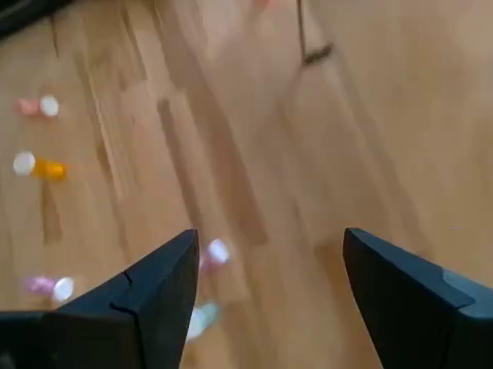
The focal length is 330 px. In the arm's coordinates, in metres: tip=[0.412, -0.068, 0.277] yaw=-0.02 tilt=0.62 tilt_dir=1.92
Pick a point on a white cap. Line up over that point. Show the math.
White cap: pixel (25, 159)
Where the gripper would land: (316, 252)
Offset right in the picture ≈ -0.351 m
Offset up in the picture ≈ 0.111 m
Picture right, in the arm's axes = (cos(yaw), sin(yaw)) = (cos(-0.02), sin(-0.02)) = (1.000, -0.020)
Picture up, in the arm's axes = (-sin(yaw), cos(yaw)) = (0.020, 1.000)
Move = offset right × picture right + offset up × picture up = -0.351 × (1.000, -0.020) + 0.111 × (0.020, 1.000) = (-0.349, 0.118) m
Goal = tip + move = (0.412, -0.068) + (-0.349, 0.118) = (0.063, 0.050) m
Distance to move = √((-0.349)² + 0.118²) = 0.368 m
Lined up to begin with (within 0.02 m)? 0.368 ≥ 0.02, so no
